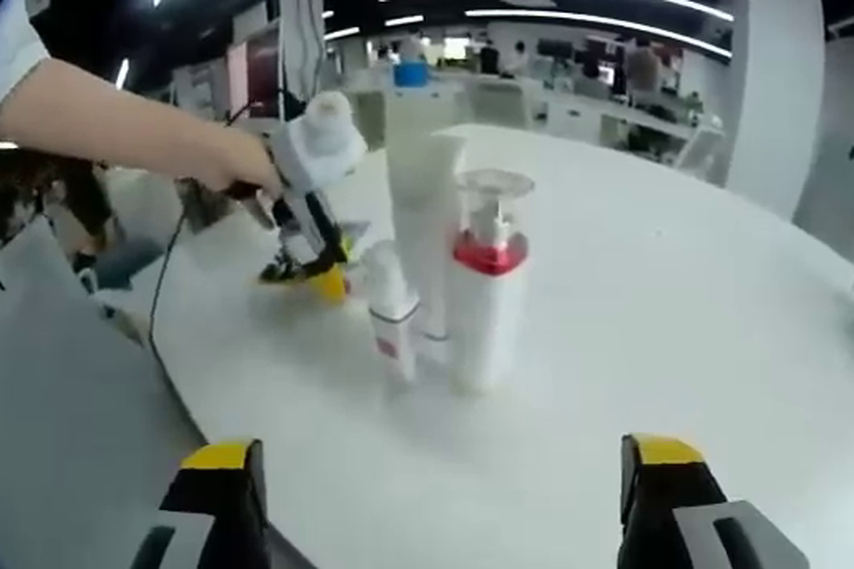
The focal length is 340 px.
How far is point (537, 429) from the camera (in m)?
0.24
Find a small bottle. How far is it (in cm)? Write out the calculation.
Position in the image: (392, 300)
Opposite edges: (370, 317), (419, 307)
Apparent size = sqrt((419 - 370)^2 + (317 - 307)^2) = 50 px
Physical size ≈ 3.3 cm
Depth = focal length * physical size / apparent size = 340 * 3.3 / 50 = 22.4 cm
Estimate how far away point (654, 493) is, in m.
0.06
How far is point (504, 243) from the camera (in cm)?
18.8
